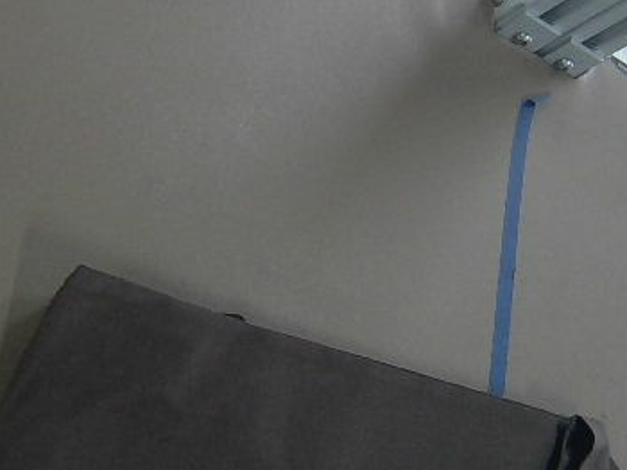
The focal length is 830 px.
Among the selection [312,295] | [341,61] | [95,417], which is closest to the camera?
[95,417]

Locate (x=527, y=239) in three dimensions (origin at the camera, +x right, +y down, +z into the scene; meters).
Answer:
(0.111, 0.002, 0.452)

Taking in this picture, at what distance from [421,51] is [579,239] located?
13.5 centimetres

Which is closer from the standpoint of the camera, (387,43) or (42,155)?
(42,155)

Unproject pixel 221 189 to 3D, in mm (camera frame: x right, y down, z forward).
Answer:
(-40, -20, 356)

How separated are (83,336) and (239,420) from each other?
7.2 cm

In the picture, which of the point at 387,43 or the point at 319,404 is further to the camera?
the point at 387,43

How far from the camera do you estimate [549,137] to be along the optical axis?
1.584 ft

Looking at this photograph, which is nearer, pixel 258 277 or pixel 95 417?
pixel 95 417

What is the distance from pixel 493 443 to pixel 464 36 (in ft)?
0.71

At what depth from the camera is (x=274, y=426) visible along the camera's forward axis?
338 mm

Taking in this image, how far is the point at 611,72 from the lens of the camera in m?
0.53

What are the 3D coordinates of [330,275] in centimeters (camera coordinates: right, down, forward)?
(0.7, 1.8, 37.5)

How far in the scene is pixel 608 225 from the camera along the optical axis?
491 millimetres

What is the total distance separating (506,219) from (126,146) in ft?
0.69

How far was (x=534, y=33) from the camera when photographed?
469 mm

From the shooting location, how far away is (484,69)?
1.534 ft

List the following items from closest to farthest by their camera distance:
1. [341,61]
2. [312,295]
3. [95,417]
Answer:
[95,417] < [312,295] < [341,61]

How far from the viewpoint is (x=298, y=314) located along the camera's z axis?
0.36m

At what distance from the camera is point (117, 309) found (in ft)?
1.02

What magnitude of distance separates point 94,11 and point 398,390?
211 mm

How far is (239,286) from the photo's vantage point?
13.70 inches

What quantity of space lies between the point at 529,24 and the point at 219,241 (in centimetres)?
22.5
